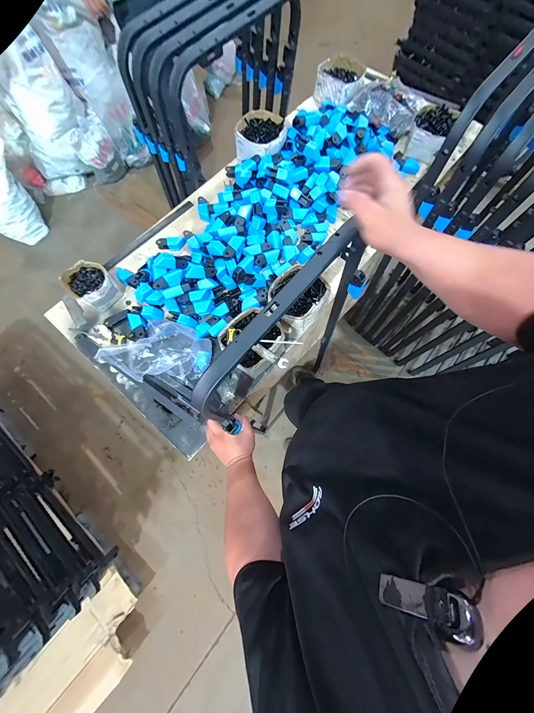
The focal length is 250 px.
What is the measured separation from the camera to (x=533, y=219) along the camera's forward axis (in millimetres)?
603

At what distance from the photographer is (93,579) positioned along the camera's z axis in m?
1.041

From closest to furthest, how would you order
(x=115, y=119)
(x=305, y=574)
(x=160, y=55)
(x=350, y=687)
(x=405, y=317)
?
(x=350, y=687) → (x=305, y=574) → (x=160, y=55) → (x=405, y=317) → (x=115, y=119)

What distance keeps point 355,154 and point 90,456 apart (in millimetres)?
1785

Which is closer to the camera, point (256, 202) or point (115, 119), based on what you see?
point (256, 202)

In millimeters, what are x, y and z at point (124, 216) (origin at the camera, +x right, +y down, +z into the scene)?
(-991, -976, 1746)

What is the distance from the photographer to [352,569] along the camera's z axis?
0.205 m

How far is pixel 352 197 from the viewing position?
13.45 inches

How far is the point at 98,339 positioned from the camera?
2.373 ft

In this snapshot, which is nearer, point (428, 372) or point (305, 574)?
point (305, 574)

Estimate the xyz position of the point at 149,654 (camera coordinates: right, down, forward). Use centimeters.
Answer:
(-52.7, 133.7, 112.8)

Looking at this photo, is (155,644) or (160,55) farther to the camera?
(155,644)

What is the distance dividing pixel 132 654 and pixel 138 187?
279.2 centimetres

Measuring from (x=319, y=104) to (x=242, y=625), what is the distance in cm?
155.1

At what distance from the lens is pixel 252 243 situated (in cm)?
76.8

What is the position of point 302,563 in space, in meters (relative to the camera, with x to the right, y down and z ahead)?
(0.035, 0.206, 0.250)

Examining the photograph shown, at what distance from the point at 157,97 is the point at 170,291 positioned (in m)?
0.528

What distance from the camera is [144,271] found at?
697mm

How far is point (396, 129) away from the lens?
36.94 inches

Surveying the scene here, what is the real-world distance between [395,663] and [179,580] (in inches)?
60.35

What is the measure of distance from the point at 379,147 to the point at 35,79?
2107 mm

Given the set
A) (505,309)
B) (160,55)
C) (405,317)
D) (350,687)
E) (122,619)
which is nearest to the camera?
(350,687)

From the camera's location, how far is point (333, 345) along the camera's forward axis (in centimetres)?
148.5
